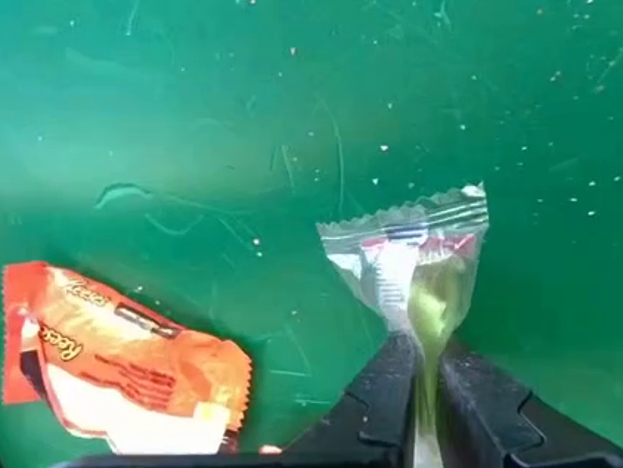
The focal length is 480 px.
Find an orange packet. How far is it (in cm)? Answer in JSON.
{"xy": [142, 381], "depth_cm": 13.9}
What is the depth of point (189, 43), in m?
0.112
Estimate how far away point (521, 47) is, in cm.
8.7
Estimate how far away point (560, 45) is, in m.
0.085
